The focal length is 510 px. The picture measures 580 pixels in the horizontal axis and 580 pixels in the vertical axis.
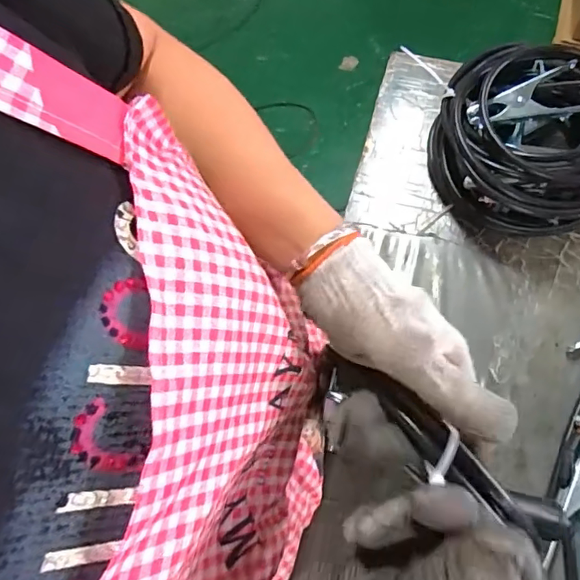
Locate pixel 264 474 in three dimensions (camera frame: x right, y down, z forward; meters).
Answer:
(-0.008, 0.101, 0.321)

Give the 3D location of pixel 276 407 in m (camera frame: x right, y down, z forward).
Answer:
(-0.003, 0.059, 0.292)

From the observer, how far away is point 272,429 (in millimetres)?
297

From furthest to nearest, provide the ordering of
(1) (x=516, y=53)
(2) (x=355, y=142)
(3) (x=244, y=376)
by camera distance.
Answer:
(2) (x=355, y=142)
(1) (x=516, y=53)
(3) (x=244, y=376)

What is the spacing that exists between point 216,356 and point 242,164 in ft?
0.431

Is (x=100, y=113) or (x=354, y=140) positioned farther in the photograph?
(x=354, y=140)

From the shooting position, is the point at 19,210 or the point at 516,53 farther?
the point at 516,53

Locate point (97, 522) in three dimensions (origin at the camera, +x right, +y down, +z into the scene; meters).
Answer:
(-0.062, 0.077, 0.213)

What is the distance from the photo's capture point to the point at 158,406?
0.211m

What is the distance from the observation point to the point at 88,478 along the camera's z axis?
212 mm

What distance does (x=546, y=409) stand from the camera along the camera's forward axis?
447 mm

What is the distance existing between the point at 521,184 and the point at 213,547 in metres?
0.362

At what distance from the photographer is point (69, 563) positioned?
20.7 cm

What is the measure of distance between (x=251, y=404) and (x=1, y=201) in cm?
14.1

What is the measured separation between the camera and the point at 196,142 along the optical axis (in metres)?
0.320

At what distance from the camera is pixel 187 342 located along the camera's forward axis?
0.228m

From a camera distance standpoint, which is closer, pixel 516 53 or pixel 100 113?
pixel 100 113

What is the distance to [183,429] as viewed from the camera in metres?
0.225

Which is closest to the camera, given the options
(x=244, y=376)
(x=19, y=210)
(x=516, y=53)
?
(x=19, y=210)

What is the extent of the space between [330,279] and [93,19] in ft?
0.589

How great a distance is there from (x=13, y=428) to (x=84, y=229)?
0.066 meters

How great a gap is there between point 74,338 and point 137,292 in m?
0.025

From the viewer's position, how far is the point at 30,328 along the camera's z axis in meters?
0.192
